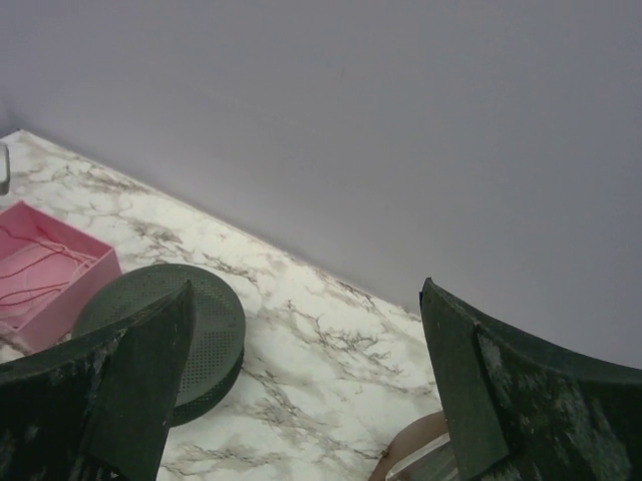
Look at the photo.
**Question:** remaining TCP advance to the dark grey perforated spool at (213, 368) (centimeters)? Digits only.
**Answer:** 10.3

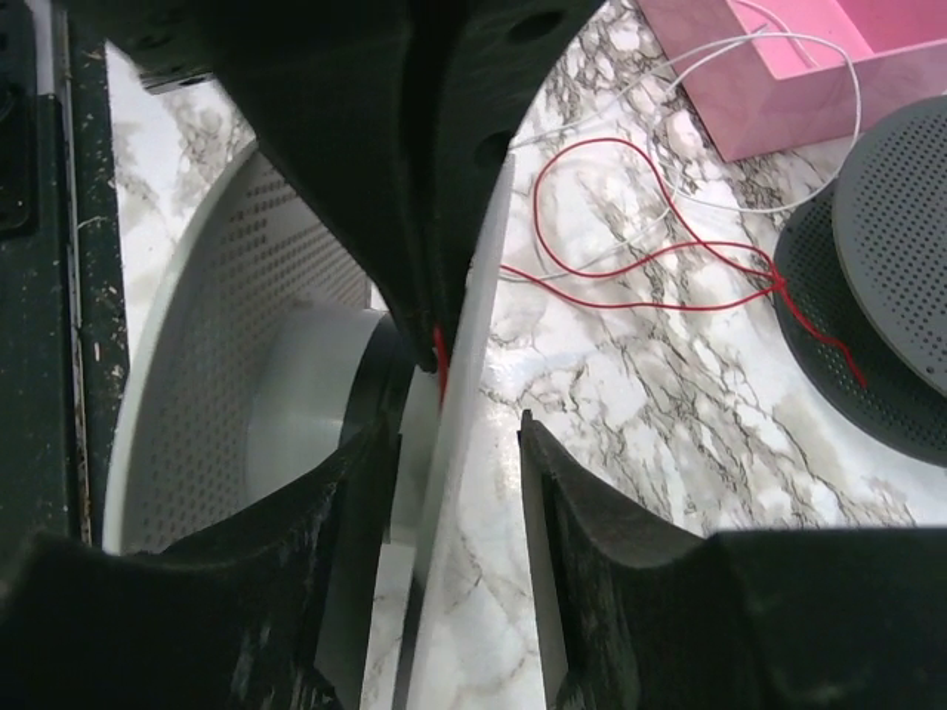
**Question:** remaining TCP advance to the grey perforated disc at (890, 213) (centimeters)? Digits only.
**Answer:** 16.0

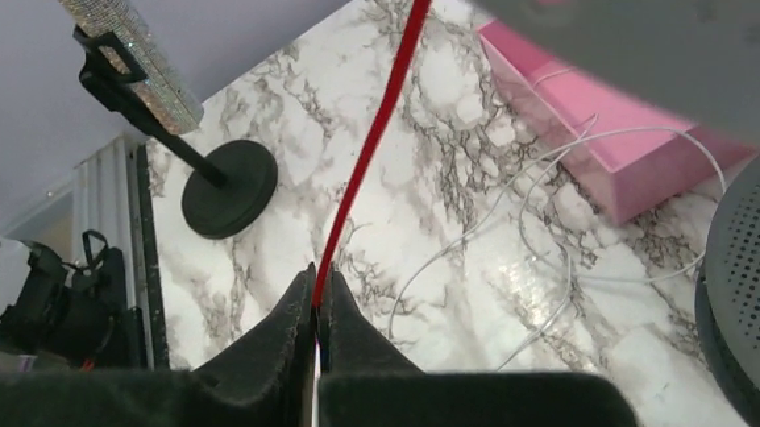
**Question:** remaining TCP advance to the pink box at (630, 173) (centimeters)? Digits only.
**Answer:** 13.3

